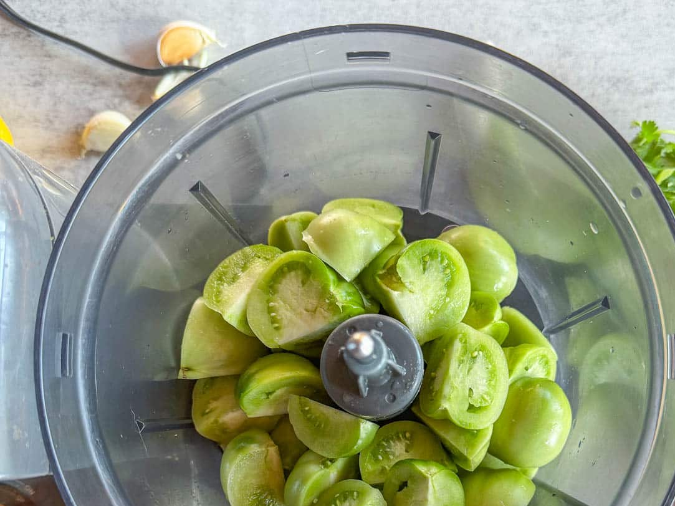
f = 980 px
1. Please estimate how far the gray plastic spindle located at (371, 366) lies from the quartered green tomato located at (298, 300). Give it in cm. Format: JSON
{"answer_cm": 4.3}
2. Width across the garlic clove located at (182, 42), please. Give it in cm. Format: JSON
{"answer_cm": 1.7}
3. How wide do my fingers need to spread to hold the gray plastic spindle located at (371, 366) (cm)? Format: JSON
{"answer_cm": 3.5}
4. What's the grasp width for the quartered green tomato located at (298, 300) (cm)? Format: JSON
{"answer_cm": 3.7}
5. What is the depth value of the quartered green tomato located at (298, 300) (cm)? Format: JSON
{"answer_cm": 33.0}
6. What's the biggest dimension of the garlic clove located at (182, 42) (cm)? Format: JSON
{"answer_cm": 2.5}
